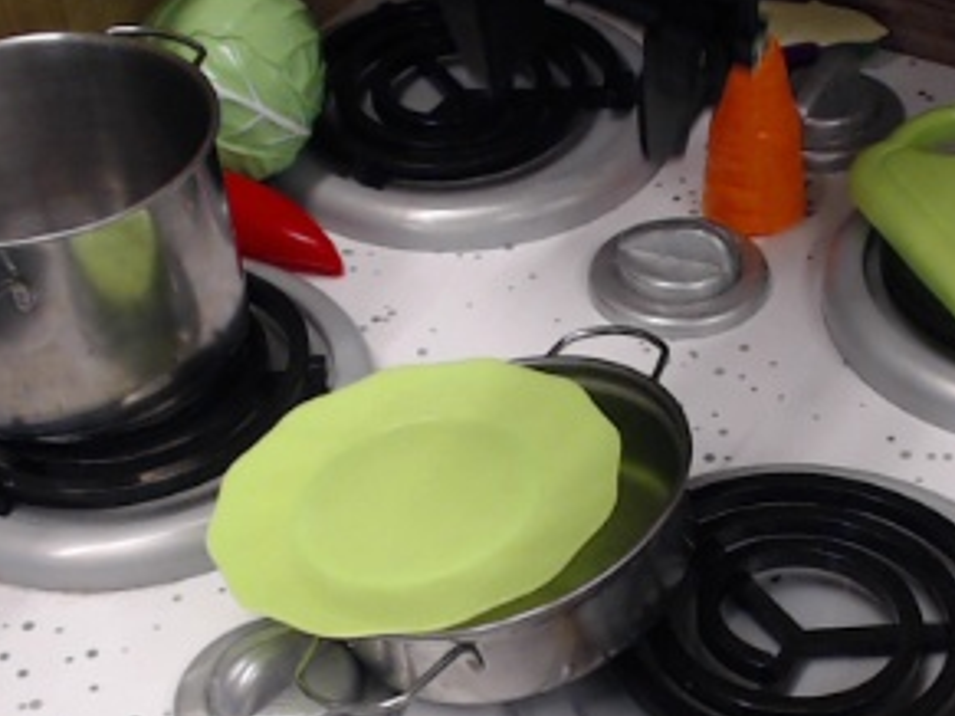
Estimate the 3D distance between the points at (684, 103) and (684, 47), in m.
0.020
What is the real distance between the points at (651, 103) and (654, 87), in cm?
0.7
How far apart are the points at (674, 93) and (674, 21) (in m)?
0.020
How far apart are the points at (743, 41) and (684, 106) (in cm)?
2.4
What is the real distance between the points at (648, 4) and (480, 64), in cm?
6.2
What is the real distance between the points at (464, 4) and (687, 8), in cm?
6.6
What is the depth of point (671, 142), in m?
0.522
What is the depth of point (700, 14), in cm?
48.7
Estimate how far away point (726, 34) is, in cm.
49.2
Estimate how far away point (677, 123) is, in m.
0.513
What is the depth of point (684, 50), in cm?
48.7
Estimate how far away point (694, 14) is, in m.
0.488
